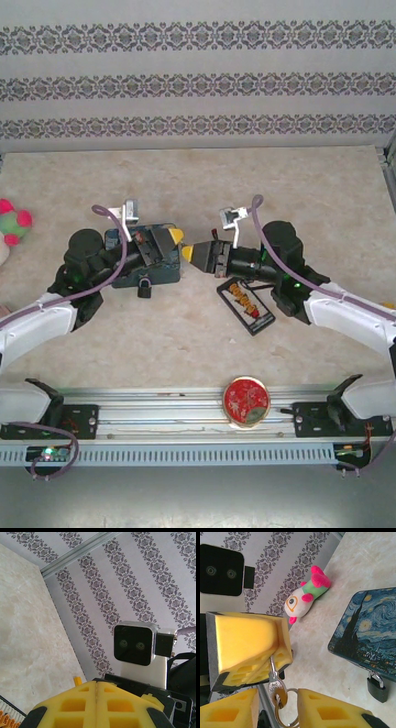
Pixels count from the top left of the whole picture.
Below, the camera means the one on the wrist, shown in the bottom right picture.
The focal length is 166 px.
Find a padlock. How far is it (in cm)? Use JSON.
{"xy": [376, 687], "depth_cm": 24.9}
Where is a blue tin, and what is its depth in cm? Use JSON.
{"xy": [377, 633], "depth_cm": 23.7}
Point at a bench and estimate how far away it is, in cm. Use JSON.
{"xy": [323, 658], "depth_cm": 42.4}
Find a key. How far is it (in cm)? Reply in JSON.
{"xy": [276, 687], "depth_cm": 10.0}
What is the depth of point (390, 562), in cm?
37.9
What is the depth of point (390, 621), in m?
0.23
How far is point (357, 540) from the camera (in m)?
0.55
